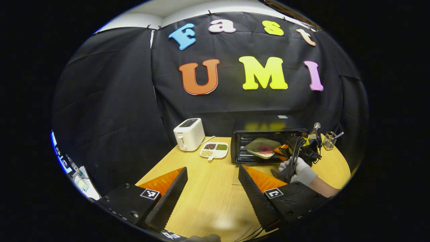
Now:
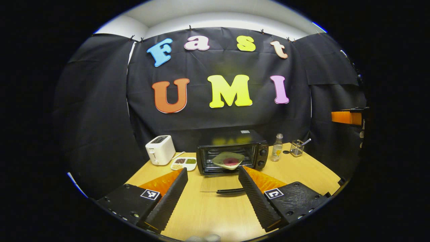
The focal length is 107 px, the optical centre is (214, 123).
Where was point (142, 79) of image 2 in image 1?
[168, 62]
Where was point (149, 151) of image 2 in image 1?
[178, 136]
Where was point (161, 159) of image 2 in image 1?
[189, 144]
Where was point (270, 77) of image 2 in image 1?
[304, 62]
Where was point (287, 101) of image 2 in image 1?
[321, 88]
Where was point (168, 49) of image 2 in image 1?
[192, 33]
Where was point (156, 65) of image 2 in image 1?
[180, 48]
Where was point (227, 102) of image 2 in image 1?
[261, 84]
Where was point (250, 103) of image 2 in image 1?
[285, 86]
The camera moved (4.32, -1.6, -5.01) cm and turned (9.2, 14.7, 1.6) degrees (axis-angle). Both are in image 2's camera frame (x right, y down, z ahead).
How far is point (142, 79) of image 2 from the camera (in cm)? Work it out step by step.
Match in image 1: (168, 62)
Lens distortion: too large to triangulate
Depth ≈ 69.2 cm
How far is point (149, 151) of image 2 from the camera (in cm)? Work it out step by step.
Match in image 1: (178, 136)
Lens distortion: too large to triangulate
Depth ≈ 52.9 cm
